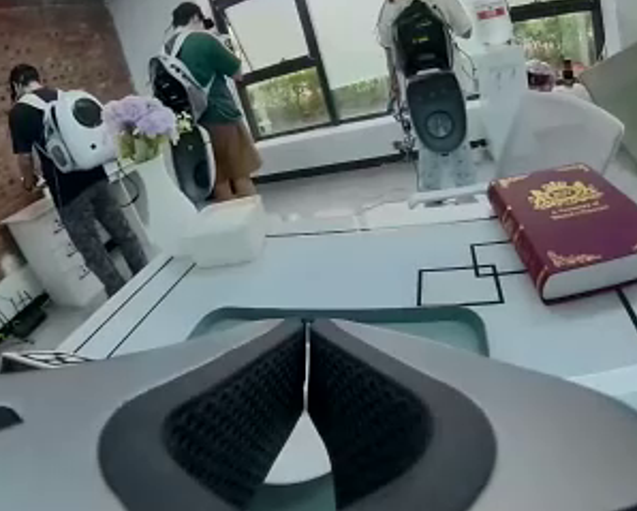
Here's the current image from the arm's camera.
In this picture, how far from the camera is the point at (127,84)? A rough figure will do. 2.9 m
distance camera the point at (313,131)
A rough figure will do. 3.0 m
Range to the point at (360,88)? A rough figure will do. 2.8 m
distance the point at (537,20) and the point at (358,298)
A rough figure will do. 3.1 m
Which of the point at (358,298) and the point at (30,315) is the camera farther from? the point at (30,315)
The point at (520,35) — depth? A rough figure will do. 2.1 m
If I drew a straight line from the point at (127,84) to the point at (360,88), how long would it be? A rough figure will do. 2.6 m
